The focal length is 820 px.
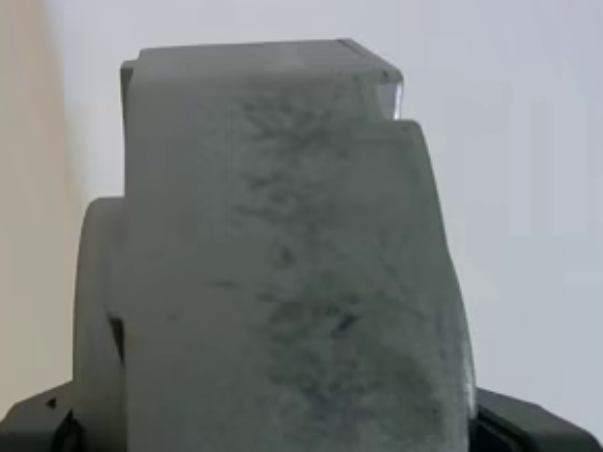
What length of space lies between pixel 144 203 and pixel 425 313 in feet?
0.092

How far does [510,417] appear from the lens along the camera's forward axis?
3.20 inches

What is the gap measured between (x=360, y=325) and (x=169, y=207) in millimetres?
21

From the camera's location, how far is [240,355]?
7.1 cm

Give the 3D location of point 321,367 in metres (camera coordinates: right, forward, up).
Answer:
(0.002, 0.072, -0.012)

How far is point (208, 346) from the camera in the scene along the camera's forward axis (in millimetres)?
71

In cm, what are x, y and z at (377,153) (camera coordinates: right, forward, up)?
(0.7, 8.6, 0.7)

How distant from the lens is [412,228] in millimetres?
80

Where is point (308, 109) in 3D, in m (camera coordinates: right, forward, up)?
(0.001, 0.087, 0.012)

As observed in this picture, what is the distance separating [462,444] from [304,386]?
14mm

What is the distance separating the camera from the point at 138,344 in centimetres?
7.0

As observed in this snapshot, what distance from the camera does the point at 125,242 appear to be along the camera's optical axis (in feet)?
0.246

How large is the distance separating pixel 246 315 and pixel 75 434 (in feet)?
0.072

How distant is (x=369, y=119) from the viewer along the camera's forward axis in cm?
8.8

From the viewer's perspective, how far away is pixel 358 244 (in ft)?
0.258

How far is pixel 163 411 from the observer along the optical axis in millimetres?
68
